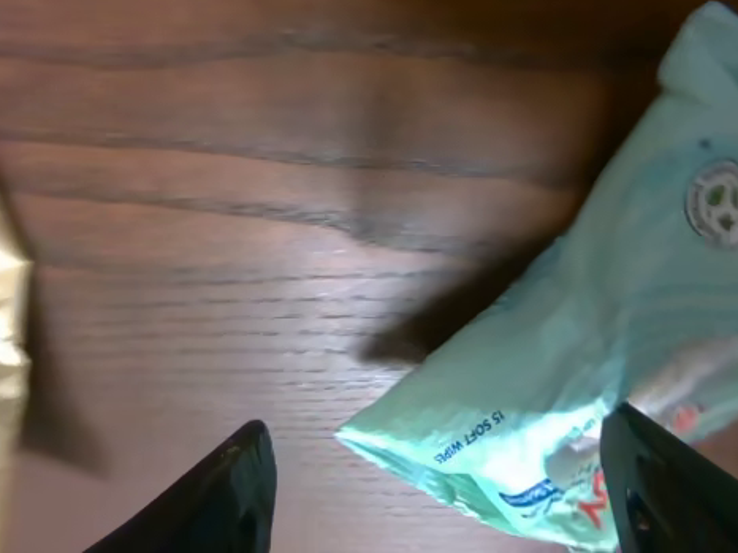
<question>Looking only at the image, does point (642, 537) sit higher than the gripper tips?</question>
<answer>No.</answer>
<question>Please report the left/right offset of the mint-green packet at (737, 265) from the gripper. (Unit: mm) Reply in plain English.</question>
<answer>Measured left/right from the fingertips, the mint-green packet at (737, 265) sits 60 mm right.</answer>
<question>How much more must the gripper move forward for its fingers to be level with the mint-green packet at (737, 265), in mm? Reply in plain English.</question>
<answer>The along-axis distance from the fingertips to the mint-green packet at (737, 265) works out to 17 mm.</answer>
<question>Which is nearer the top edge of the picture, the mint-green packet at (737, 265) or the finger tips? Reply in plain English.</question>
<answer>The mint-green packet at (737, 265) is nearer the top of the picture than the finger tips.</answer>
